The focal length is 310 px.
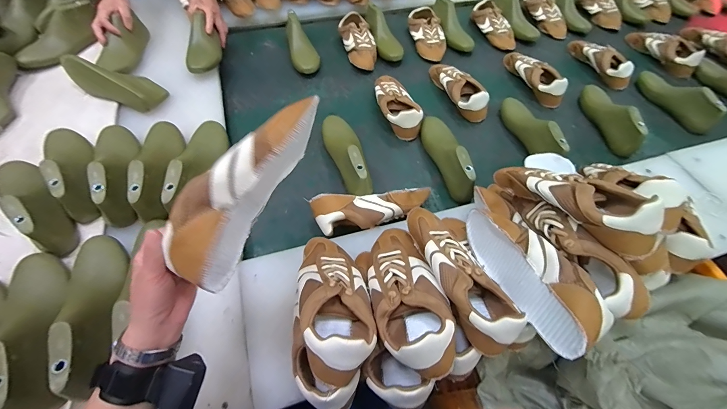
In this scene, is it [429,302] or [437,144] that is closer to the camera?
[429,302]

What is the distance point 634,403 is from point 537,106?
73.0 cm

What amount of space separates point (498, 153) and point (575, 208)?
389 millimetres

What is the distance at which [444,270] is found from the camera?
0.453m

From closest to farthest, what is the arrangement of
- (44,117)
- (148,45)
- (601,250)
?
(601,250) → (44,117) → (148,45)

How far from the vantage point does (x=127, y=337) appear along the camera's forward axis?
1.027 feet

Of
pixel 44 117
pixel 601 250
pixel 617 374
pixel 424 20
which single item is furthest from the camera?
pixel 424 20

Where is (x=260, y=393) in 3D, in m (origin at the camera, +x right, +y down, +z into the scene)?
(-0.152, 0.276, 0.462)

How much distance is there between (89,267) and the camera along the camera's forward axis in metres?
0.516

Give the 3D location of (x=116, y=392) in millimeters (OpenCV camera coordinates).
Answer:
(-245, 186, 312)

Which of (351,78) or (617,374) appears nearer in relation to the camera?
(617,374)

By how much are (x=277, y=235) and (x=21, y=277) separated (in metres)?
0.397

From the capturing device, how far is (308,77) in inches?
37.26

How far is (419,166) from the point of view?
2.549ft

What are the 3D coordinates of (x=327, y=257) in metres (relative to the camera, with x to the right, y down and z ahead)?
(-0.059, 0.086, 0.510)

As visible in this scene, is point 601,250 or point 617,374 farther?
point 617,374

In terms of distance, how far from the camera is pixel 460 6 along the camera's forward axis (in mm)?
1178

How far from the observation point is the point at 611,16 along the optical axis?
3.865 ft

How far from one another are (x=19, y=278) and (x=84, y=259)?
92 mm

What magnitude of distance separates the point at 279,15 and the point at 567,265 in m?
1.101

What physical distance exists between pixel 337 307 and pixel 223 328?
203 millimetres

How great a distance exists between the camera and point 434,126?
78.5cm

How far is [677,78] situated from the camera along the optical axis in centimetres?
105.1
